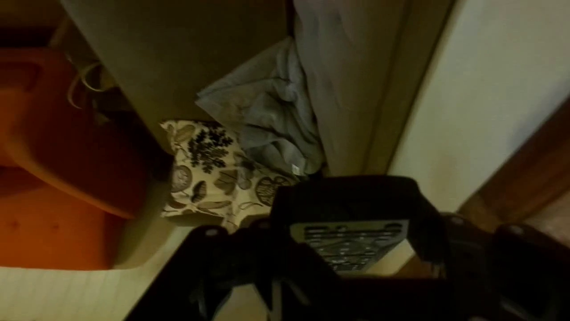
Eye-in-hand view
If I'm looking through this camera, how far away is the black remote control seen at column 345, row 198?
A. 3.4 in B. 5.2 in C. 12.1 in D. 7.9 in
B
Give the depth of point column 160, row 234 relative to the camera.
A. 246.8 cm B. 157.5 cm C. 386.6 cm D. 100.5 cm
B
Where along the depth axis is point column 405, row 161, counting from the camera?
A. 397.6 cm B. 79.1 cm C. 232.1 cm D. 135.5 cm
B
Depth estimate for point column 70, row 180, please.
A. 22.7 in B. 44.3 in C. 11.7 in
B
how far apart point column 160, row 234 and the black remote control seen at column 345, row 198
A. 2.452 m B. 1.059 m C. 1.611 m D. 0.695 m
C
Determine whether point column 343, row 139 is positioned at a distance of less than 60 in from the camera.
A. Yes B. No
A
